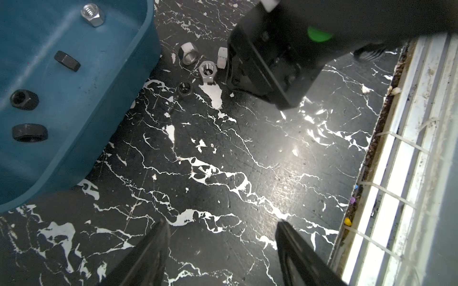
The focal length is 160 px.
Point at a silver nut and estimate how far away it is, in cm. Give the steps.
Location: (188, 53)
Opposite edges: (179, 58), (197, 49)
Size in the image = √((197 - 179)² + (58 - 49)²) = 20 px
Physical size ≈ 2.6 cm
Distance from the camera = focal length × physical size / size in the image = 160 × 2.6 / 20 = 20.8 cm
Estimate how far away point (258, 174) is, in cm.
20.4
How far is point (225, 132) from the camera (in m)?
0.21
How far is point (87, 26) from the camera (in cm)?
22.2
